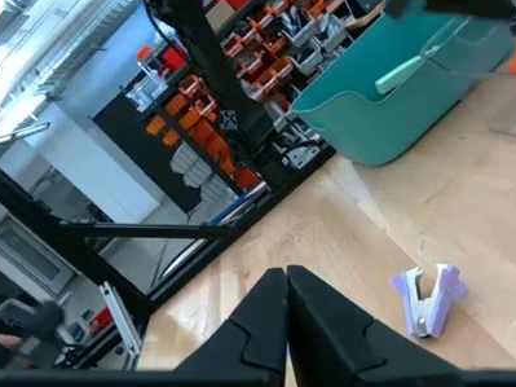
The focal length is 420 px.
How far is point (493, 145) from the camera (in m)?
0.41
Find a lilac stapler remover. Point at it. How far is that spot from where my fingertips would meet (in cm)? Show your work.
Where the fingertips would meet: pixel (283, 283), depth ≈ 10.9 cm
Lilac stapler remover: pixel (426, 311), depth ≈ 29.8 cm
Forward = object depth − fingertip depth = 29.8 − 10.9 = 18.9 cm
Right of the fingertips ≈ 12.0 cm
Down from the fingertips ≈ 5.2 cm
Total distance = √(forward² + right² + down²) = √(18.9² + 12.0² + 5.2²) = 23.0 cm
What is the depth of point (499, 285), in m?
0.29
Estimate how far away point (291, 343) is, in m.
0.09
